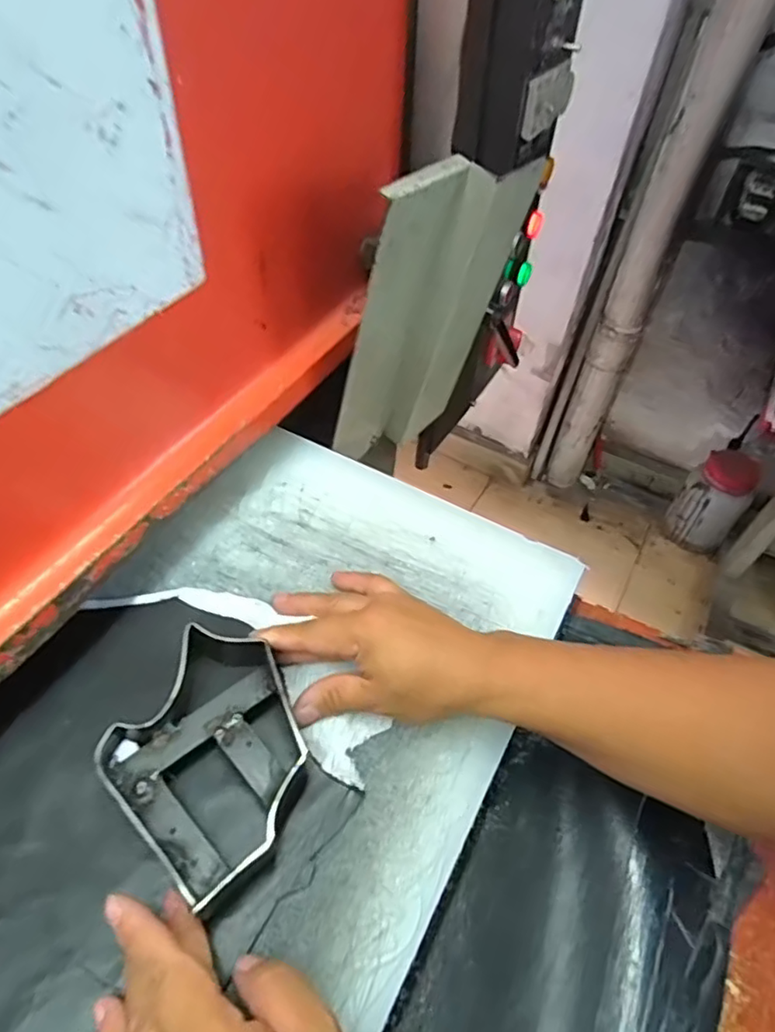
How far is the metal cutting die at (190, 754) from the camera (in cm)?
35.2
